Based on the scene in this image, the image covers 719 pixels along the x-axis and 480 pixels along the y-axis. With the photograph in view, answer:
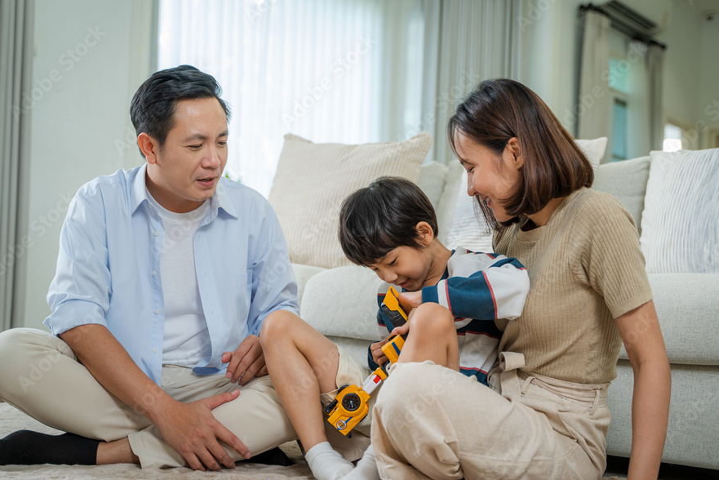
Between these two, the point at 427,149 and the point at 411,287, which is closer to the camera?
the point at 411,287

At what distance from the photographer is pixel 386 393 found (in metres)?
1.01

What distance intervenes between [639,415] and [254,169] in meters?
2.78

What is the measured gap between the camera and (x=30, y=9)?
8.90 ft

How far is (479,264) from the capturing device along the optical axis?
121cm

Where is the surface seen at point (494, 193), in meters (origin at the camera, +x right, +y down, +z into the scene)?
(0.23, -0.08, 1.14)

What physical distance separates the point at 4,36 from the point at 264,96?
128 cm

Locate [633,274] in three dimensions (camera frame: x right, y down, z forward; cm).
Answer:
(42, 5, 100)

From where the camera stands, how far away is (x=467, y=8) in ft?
14.7

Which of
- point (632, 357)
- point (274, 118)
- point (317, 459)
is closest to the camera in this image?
point (632, 357)

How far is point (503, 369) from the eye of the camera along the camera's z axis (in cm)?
116

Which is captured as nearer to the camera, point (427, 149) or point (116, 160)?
point (427, 149)

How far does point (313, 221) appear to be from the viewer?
7.82 feet

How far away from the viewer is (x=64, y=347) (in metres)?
1.34

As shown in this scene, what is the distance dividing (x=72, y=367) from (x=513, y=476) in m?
0.86

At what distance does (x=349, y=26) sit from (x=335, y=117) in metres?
0.59

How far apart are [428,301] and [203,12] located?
263cm

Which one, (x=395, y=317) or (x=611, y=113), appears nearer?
(x=395, y=317)

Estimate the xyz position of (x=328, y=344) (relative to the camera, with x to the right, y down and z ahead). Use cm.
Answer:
(-6, 21, 134)

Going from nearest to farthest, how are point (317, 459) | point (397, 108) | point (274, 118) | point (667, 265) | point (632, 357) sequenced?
point (632, 357), point (317, 459), point (667, 265), point (274, 118), point (397, 108)

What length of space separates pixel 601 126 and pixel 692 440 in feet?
13.1

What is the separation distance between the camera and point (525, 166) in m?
1.10

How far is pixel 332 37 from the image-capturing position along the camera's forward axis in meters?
3.95
